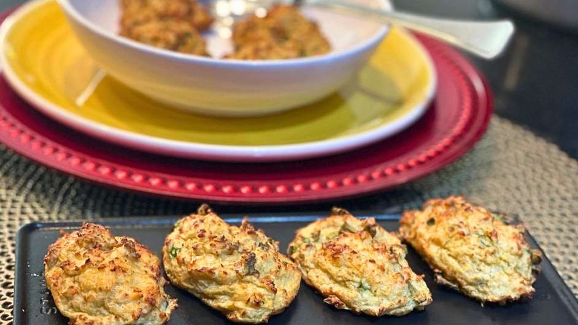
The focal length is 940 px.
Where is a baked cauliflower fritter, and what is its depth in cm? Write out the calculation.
Location: (358, 265)
Endpoints: (297, 231), (428, 303)
Size in the image = sqrt((428 - 297)^2 + (303 - 231)^2) = 149 px
Actual size ≈ 7.2 cm
Depth = focal length * actual size / size in the image = 940 * 7.2 / 149 = 45.4 cm
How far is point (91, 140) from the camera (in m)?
0.554
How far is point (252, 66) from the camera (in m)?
0.554
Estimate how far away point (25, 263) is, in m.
0.442
